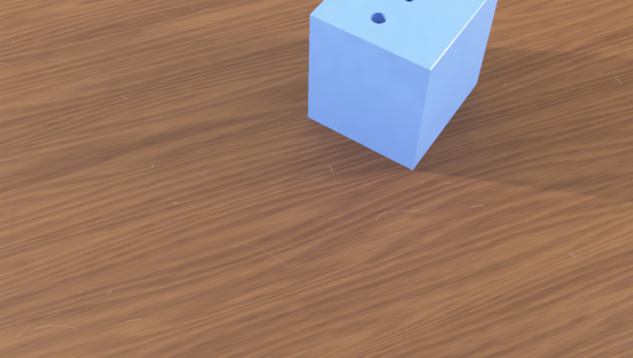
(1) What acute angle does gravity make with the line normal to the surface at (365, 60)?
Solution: About 90°
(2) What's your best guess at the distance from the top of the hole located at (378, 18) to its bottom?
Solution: About 0.6 cm
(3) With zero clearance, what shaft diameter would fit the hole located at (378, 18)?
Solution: About 0.7 cm
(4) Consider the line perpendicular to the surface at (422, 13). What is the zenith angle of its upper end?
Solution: About 0°
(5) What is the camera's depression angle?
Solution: About 53°
